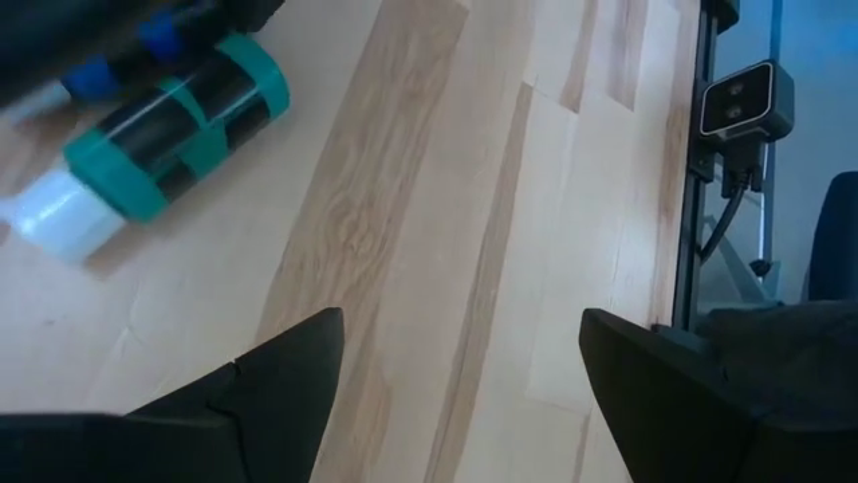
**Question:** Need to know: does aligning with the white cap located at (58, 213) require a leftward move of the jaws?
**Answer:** yes

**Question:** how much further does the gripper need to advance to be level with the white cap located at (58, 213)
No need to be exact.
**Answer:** 33 millimetres

